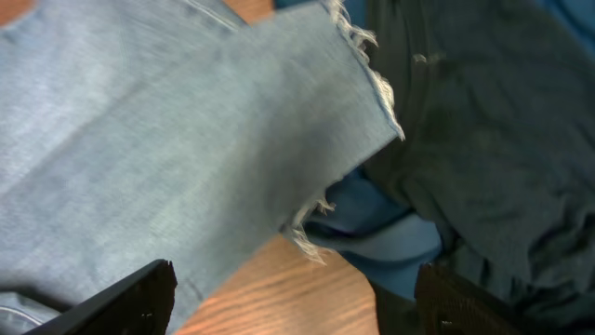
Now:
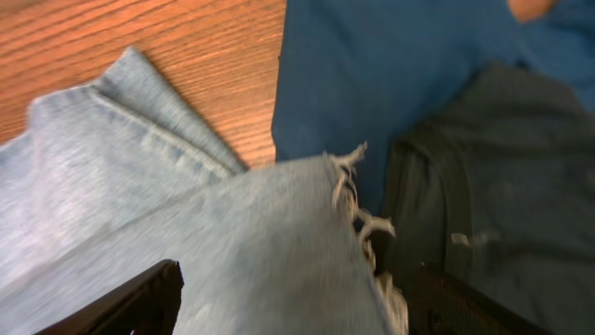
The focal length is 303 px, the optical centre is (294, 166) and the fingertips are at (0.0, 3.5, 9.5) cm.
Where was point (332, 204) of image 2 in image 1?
[330, 26]
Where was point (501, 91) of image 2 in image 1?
out of view
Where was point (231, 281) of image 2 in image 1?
[252, 117]
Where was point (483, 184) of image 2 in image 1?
[434, 17]
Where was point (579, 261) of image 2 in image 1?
[497, 64]
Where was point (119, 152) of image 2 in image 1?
[141, 11]
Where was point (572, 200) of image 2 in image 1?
[493, 22]
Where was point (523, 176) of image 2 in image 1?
[461, 8]
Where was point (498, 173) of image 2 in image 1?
[444, 7]
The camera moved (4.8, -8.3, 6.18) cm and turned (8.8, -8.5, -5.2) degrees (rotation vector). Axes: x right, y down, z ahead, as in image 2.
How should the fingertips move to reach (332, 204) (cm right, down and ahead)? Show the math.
Match in image 1: (330, 26)
Lens distortion: small
Corrected for the turn = (330, 26) rotated by (-8.8, 8.5, 5.2) degrees = (384, 81)
Shift in y = 81 - 204 = -123 px
Pixels from centre = 81 - 166 = -85 px
Depth = (focal length · move down - pixels from centre · move ahead) / shift = (303 · (-8.3) - (-85) · 6.18) / (-123) = (-2514.9 - (-525.3)) / (-123) = -1989.6 / (-123) = 16.2 cm
Right of the camera = (x - centre x) · depth / focal length = (332 - 294) · 16.2 / 303 = 2.0 cm
Down from the camera = (y - centre y) · depth / focal length = (204 - 166) · 16.2 / 303 = 2.0 cm
Offset = (right, down, depth) - fingertips = (2.0, 2.0, 16.2) - (0.0, 3.5, 9.5) = (2.0, -1.5, 6.7) cm
Between the fingers? no
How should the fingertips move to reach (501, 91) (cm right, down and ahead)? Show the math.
Match in image 1: out of view, so can't triangulate
Depth by eye ≈ 15.3 cm
Right of the camera = (x - centre x) · depth / focal length = (501 - 294) · 15.3 / 303 = 10.5 cm
Down from the camera = (y - centre y) · depth / focal length = (91 - 166) · 15.3 / 303 = -3.8 cm
Offset = (right, down, depth) - fingertips = (10.5, -3.8, 15.3) - (0.0, 3.5, 9.5) = (10.5, -7.3, 5.8) cm
Between the fingers? no
